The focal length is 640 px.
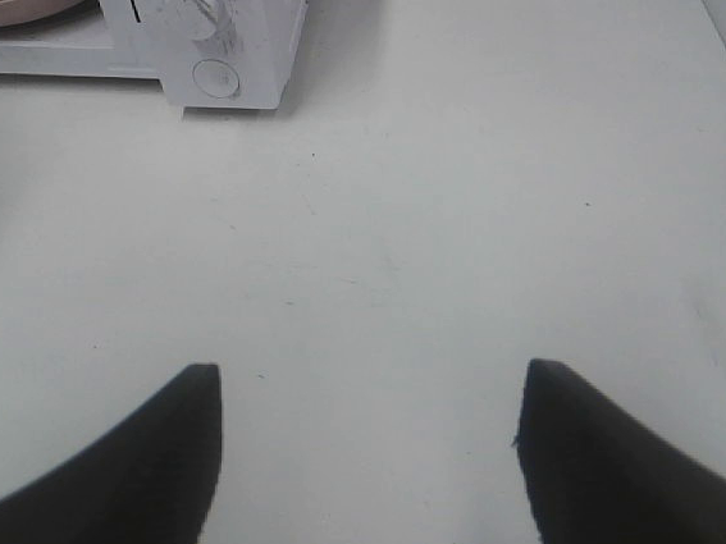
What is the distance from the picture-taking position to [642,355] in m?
0.401

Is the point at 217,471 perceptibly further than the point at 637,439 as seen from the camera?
Yes

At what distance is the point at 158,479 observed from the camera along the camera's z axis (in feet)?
0.288

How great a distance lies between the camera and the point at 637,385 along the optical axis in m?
0.389

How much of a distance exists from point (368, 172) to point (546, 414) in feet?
1.348

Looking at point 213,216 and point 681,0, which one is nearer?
point 213,216

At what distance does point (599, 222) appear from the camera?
469 millimetres

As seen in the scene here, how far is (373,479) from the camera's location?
358 millimetres

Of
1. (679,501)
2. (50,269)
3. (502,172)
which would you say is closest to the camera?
(679,501)

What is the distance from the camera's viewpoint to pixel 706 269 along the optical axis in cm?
44.1

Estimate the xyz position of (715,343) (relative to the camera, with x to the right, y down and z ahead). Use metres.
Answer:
(0.222, 0.045, 0.406)

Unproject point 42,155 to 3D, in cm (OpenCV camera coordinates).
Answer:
(-25.9, -9.5, 52.1)

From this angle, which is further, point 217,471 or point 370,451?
point 370,451

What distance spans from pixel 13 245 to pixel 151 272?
107 mm

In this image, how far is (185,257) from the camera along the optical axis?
455 mm

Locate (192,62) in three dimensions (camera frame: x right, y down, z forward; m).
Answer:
(-0.131, -0.162, 0.489)

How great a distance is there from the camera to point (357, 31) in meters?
0.625

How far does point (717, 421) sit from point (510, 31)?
411 mm

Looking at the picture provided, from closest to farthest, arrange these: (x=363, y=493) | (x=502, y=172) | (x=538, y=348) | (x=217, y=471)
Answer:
(x=217, y=471) < (x=363, y=493) < (x=538, y=348) < (x=502, y=172)

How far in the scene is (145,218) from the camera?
18.85 inches

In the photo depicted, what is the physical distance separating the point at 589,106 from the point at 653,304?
8.16 inches

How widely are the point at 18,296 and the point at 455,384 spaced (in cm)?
29.6

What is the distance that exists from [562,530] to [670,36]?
0.638m
